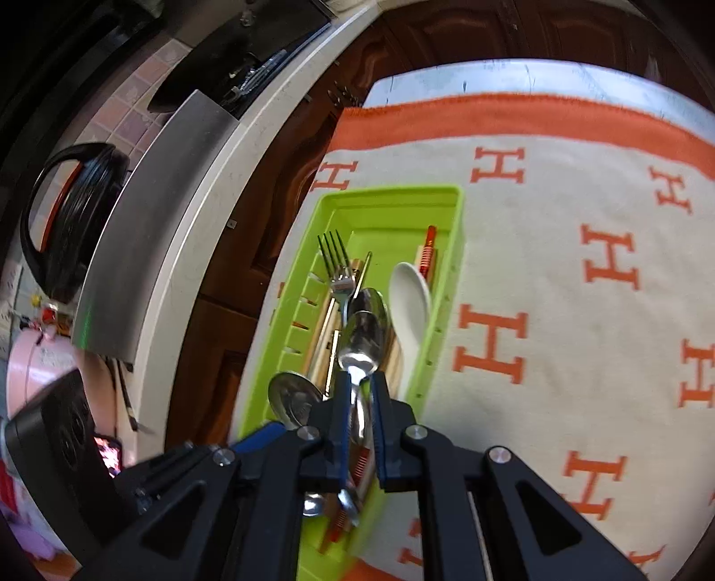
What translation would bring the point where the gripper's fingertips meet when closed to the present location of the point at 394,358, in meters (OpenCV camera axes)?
(0.023, -0.004, 0.047)

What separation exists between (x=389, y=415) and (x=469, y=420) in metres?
0.089

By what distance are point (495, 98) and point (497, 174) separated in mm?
123

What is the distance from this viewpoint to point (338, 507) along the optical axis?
16.2 cm

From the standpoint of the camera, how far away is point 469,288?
0.174 m

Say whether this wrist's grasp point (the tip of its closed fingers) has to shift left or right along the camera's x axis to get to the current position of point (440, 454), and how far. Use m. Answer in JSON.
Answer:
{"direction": "right", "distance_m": 0.022}

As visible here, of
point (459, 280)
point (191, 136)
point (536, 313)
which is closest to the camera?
point (536, 313)

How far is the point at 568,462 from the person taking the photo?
0.105m

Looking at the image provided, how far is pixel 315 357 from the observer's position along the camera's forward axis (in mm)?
211

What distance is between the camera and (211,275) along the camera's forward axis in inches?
11.04

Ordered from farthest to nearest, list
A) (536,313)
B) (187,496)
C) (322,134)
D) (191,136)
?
(322,134) > (191,136) > (536,313) > (187,496)

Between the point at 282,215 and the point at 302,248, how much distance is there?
187mm

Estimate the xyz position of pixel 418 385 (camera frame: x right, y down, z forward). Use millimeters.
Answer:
(32, 42, 141)

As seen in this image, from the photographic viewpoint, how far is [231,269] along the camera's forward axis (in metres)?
0.303

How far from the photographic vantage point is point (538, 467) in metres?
0.115

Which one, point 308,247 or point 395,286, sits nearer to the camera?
point 395,286

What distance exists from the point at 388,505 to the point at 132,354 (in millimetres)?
312

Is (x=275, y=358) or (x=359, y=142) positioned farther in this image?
(x=359, y=142)

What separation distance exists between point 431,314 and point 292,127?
1.132 ft

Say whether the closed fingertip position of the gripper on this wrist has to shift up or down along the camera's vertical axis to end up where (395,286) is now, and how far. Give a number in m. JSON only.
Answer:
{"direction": "up", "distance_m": 0.050}

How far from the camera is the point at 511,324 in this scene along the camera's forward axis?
0.499 ft

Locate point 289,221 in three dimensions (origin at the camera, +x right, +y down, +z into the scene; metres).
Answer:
(-0.099, -0.123, 0.370)

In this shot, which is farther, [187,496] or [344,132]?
[344,132]

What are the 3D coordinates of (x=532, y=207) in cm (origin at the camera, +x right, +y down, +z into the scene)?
(12.8, -7.5, 16.2)

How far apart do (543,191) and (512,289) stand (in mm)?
88

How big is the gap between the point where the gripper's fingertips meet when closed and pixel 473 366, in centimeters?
7.6

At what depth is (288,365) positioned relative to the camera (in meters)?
0.206
